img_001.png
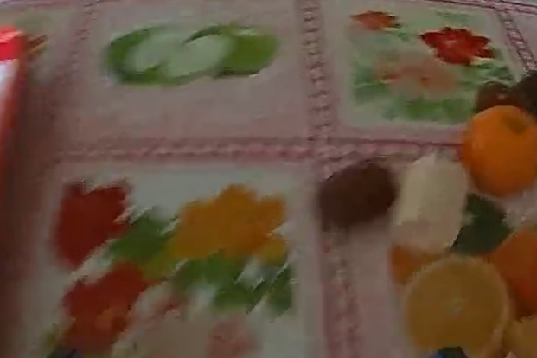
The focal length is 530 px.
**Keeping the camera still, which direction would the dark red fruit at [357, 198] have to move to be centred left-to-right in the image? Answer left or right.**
left

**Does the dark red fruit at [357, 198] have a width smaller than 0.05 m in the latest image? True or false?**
true

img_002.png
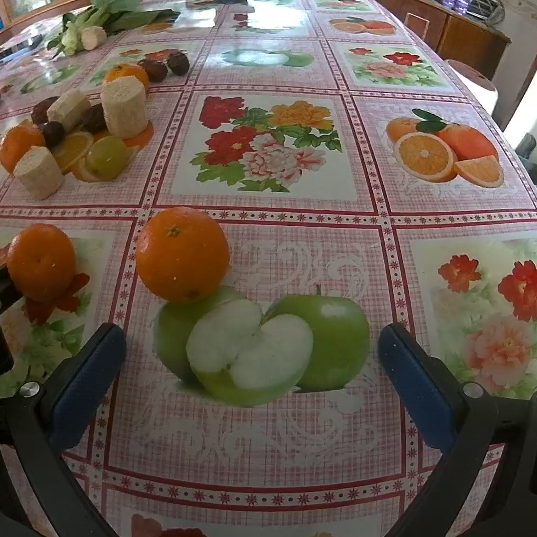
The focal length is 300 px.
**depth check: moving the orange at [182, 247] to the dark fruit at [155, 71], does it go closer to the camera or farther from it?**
farther

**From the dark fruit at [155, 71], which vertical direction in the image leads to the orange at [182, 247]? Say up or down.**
down

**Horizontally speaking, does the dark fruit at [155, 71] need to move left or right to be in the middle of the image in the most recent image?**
right

